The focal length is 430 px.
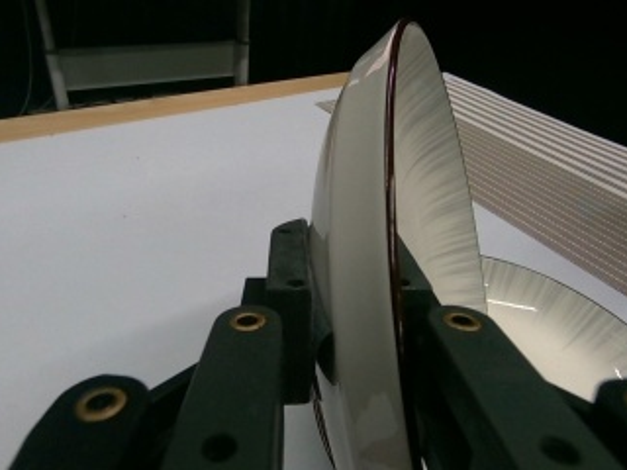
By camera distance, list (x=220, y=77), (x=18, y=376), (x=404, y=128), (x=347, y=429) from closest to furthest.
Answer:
1. (x=347, y=429)
2. (x=404, y=128)
3. (x=18, y=376)
4. (x=220, y=77)

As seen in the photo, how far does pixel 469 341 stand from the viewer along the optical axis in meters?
0.070

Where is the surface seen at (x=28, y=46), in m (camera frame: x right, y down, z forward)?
(-0.972, -0.645, 1.384)

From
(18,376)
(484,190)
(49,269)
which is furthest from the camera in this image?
(484,190)

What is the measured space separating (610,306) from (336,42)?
1.661 meters

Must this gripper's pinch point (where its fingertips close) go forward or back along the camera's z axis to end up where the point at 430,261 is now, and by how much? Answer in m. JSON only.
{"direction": "forward", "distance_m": 0.098}

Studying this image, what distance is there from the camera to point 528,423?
5.2 cm

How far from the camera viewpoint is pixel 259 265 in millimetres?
293

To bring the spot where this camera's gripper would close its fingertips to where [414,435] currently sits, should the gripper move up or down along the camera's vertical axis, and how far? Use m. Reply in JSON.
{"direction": "down", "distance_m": 0.027}

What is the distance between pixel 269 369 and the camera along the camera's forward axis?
0.062 m

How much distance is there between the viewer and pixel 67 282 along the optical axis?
0.837ft

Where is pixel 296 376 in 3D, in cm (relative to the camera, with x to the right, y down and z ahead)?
(-0.3, 2.8, 8.3)

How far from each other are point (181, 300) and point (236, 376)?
0.694 ft

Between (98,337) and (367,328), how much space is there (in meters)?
0.204

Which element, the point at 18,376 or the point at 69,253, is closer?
the point at 18,376

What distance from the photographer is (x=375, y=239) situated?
2.98 inches

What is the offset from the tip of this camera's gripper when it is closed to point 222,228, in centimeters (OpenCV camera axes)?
(-7.2, -1.3, 20.3)

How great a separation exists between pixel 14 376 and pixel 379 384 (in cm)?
21.1

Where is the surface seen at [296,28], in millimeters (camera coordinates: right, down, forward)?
(-75, -905, 1857)

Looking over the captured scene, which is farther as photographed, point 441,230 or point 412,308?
point 441,230

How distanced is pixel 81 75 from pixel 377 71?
174.2 centimetres

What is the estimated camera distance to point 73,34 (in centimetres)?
142.7

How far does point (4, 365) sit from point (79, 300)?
5.1cm

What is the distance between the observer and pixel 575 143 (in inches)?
21.20

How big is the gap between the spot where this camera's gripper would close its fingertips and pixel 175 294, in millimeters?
174

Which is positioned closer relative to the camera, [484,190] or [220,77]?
[484,190]

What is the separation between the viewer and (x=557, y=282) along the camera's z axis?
0.256m
